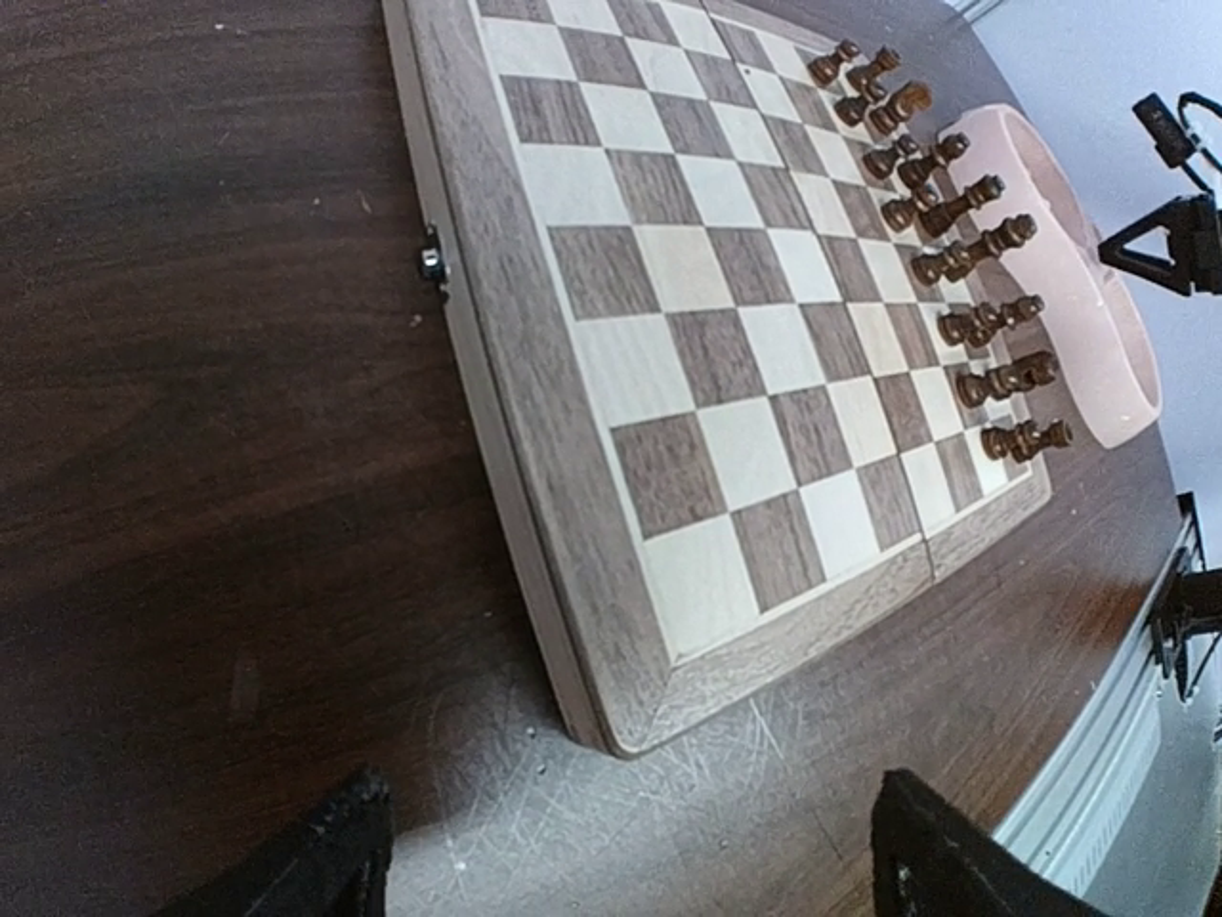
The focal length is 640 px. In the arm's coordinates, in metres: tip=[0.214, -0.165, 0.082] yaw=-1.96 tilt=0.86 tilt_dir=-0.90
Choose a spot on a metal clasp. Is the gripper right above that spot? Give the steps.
Metal clasp: at (432, 258)
Where the gripper would land: (493, 755)
Gap right in the picture ≈ -0.031 m
Gap up in the picture ≈ 0.134 m
Picture right, in the arm's axes = (cos(yaw), sin(yaw)) = (cos(-1.96), sin(-1.96)) = (-0.379, -0.925)
Picture up, in the arm's axes = (-sin(yaw), cos(yaw)) = (0.925, -0.379)
Move = gap right * picture right + gap up * picture up = -0.031 * (-0.379, -0.925) + 0.134 * (0.925, -0.379) = (0.136, -0.022) m
Goal = tip + move = (0.214, -0.165) + (0.136, -0.022) = (0.350, -0.187) m
Length of the move = sqrt(0.136^2 + (-0.022)^2) = 0.138 m
Lined up (within 0.02 m)? 0.138 >= 0.02, so no
